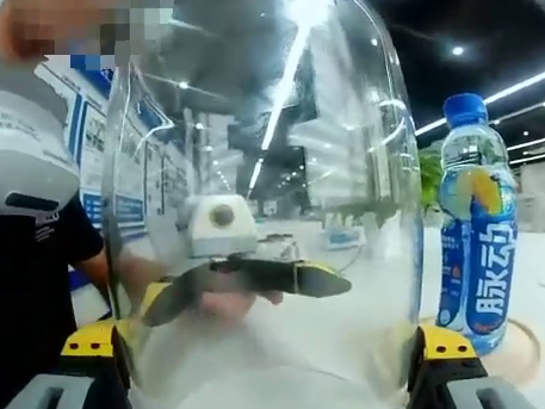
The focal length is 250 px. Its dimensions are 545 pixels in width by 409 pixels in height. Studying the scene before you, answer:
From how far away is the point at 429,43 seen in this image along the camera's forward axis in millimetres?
2086

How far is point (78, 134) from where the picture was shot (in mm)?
1549

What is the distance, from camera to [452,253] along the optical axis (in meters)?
0.15

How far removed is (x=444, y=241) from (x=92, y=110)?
2541 millimetres

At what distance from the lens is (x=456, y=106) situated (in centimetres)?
15.1

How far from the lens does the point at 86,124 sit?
167.1cm

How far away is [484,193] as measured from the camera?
0.13 metres

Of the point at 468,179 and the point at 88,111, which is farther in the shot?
the point at 88,111

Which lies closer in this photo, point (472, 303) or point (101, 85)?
point (472, 303)

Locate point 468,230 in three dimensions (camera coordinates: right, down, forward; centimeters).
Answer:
(13.8, 1.8, 13.8)

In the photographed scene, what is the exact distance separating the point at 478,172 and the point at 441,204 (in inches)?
1.76

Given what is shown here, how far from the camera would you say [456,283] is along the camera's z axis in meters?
0.15

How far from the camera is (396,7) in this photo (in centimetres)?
173.1

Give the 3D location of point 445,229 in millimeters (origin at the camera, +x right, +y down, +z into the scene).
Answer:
(135, 19, 164)

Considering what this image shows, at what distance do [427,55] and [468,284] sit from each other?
11.112ft

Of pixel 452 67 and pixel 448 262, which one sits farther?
pixel 452 67

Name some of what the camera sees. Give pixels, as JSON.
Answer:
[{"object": "dome", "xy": [259, 150]}]

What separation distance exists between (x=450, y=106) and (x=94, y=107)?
2553 millimetres
